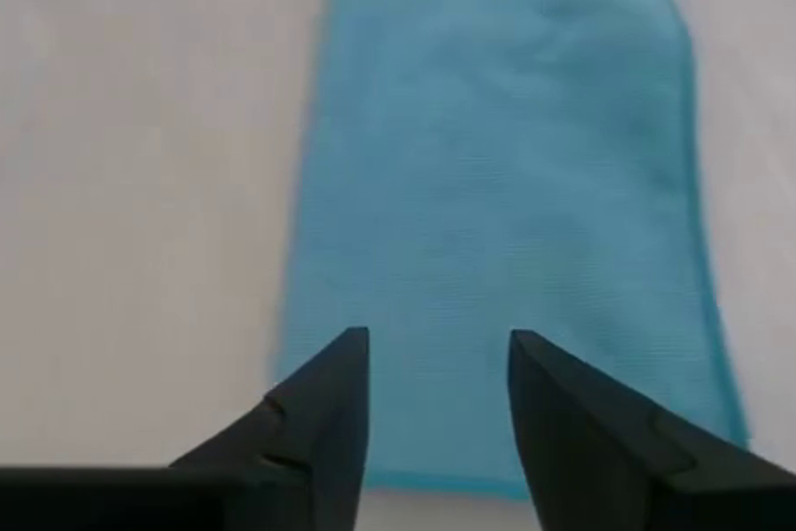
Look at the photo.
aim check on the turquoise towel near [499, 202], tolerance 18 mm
No.

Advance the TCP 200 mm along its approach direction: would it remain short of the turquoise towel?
No.

